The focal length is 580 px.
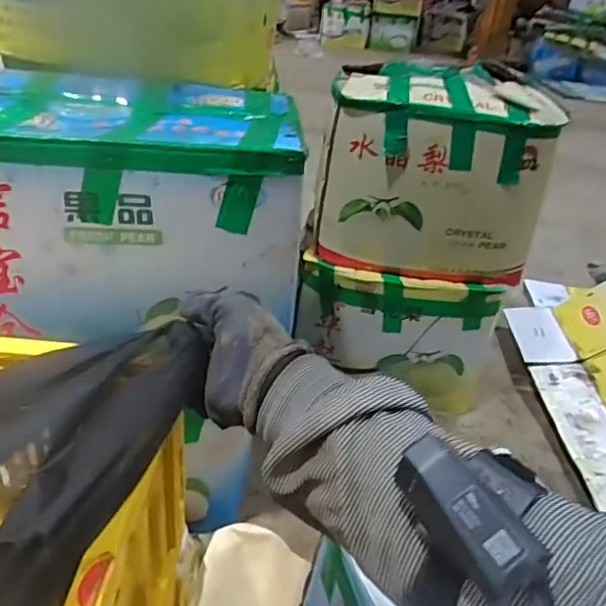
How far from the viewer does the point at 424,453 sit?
0.884 ft

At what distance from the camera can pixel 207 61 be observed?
966 millimetres

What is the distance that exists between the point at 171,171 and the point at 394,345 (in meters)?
0.85

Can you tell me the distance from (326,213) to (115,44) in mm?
543

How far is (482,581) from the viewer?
0.803ft

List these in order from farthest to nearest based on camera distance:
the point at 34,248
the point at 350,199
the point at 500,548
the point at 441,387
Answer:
the point at 441,387, the point at 350,199, the point at 34,248, the point at 500,548

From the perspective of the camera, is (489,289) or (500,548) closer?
(500,548)

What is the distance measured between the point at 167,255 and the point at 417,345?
2.655ft

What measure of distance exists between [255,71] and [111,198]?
473mm

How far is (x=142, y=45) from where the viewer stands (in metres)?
0.96

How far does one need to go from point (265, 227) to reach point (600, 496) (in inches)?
42.18

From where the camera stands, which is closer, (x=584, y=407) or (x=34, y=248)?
(x=34, y=248)

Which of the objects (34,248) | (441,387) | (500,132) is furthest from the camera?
(441,387)

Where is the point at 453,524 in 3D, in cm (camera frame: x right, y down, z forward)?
(6.6, 9.6, 25.3)

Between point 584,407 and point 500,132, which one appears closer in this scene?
point 500,132

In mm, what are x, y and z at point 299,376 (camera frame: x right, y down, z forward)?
(-2, 48, 385)

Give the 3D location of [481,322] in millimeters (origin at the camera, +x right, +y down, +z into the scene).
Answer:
(433, 46, 1403)

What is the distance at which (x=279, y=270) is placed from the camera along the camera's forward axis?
78.6cm

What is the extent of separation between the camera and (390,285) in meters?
1.29

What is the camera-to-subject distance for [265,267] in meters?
0.78

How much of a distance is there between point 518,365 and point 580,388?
0.21m

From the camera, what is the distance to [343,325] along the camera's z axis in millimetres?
1384

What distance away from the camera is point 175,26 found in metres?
0.95
